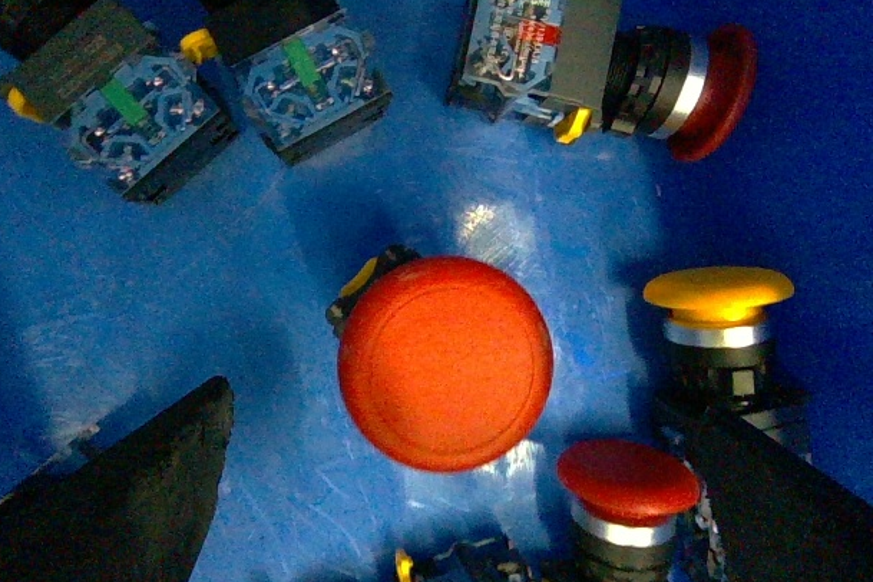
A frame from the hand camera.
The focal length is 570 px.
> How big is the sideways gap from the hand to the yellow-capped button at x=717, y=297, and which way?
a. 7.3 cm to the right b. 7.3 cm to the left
a
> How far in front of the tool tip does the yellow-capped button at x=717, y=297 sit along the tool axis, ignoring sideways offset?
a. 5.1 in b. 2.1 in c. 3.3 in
b
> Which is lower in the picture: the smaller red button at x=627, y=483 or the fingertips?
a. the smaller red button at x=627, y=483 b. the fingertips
a
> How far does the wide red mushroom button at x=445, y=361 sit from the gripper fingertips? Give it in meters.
0.009 m
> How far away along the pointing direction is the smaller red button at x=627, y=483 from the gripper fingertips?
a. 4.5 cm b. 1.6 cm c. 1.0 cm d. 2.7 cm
d
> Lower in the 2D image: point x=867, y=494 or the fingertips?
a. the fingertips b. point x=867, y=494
b
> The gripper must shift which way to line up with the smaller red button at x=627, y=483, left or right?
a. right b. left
a
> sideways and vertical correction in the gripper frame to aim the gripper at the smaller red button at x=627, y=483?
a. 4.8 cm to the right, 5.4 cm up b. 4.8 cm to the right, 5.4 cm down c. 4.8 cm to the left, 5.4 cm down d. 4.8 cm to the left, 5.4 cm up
b
